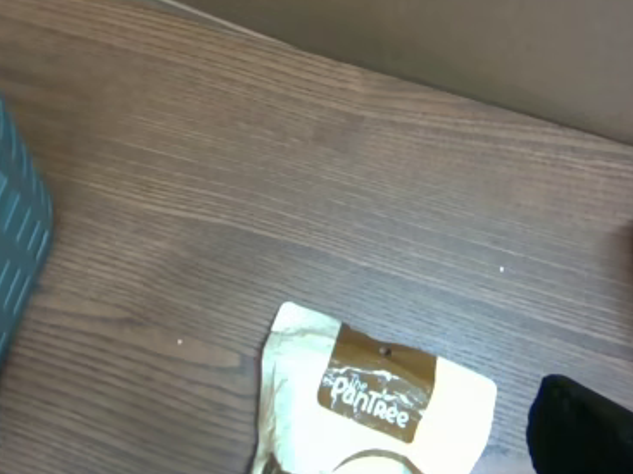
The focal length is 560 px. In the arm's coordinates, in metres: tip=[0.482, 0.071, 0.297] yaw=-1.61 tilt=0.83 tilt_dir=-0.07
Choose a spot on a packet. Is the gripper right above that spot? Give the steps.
Packet: pixel (375, 414)
Where the gripper would land: (237, 419)
Error right in the image ≈ 0.088 m
Error up in the image ≈ 0.002 m
Image right, in the arm's axes = (cos(yaw), sin(yaw)) = (cos(-1.61), sin(-1.61)) = (-0.039, -0.999)
Image up, in the arm's axes = (-sin(yaw), cos(yaw)) = (0.999, -0.039)
Move = error right × image right + error up × image up = 0.088 × (-0.039, -0.999) + 0.002 × (0.999, -0.039) = (-0.001, -0.088) m
Goal = tip + move = (0.482, 0.071) + (-0.001, -0.088) = (0.481, -0.017) m
Distance to move = √((-0.001)² + (-0.088)²) = 0.088 m
Lined up (within 0.02 m)? 0.088 ≥ 0.02, so no
